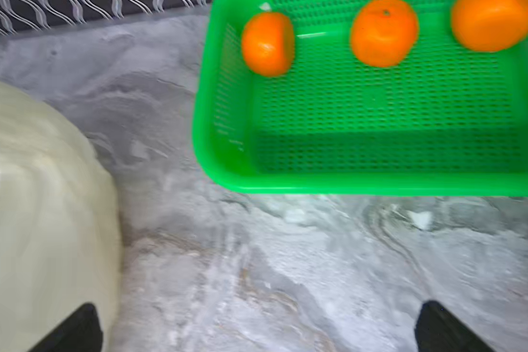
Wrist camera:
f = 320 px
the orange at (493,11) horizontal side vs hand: Right.
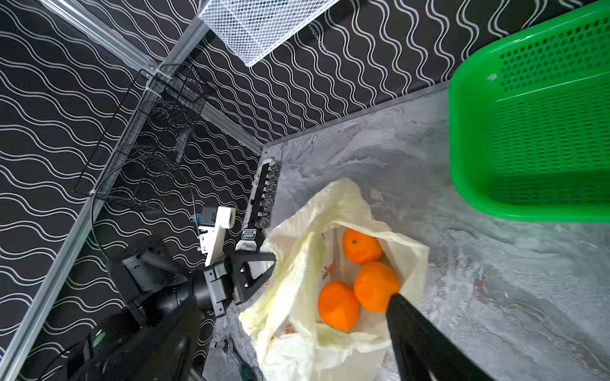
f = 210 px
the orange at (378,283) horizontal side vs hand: Right.
